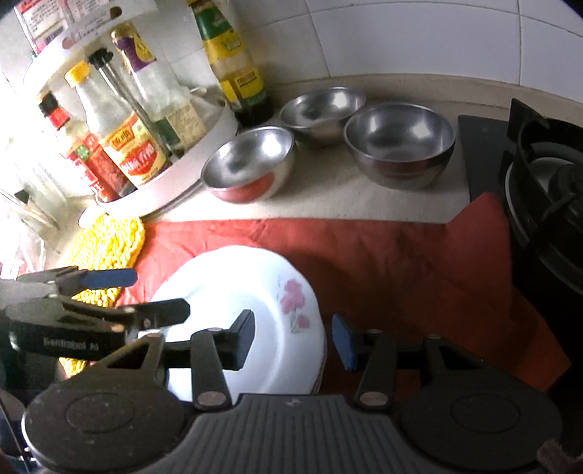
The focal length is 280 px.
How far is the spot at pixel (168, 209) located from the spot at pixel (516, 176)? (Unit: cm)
Approx. 44.3 cm
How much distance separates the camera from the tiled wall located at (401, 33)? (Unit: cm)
Approx. 30.5 cm
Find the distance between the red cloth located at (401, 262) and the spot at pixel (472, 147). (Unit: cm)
Approx. 19.2 cm
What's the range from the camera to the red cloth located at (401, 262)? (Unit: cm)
Approx. 21.1 cm
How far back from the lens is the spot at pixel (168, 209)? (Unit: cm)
Approx. 38.9 cm
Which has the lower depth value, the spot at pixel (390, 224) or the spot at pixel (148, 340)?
The spot at pixel (148, 340)
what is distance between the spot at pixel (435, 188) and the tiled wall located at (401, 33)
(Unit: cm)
Approx. 26.1 cm
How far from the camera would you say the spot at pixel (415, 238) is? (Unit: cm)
Approx. 22.0 cm
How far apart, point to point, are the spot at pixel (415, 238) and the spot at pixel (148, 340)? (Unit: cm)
Approx. 21.2 cm
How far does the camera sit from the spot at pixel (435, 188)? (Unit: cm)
Approx. 25.4 cm
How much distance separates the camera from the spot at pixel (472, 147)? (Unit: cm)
Approx. 26.9 cm
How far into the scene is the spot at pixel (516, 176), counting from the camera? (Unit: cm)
Approx. 19.1 cm
